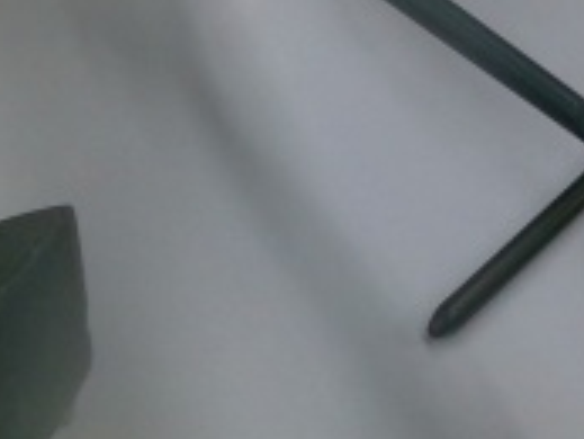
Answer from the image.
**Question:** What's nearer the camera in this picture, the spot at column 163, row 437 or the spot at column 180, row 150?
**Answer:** spot at column 163, row 437

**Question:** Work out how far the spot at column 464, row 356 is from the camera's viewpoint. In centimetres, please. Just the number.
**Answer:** 16.8

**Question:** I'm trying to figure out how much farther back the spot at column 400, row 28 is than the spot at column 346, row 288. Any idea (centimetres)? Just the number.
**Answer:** 4.5

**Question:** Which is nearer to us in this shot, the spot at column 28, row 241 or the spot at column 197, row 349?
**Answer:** spot at column 28, row 241

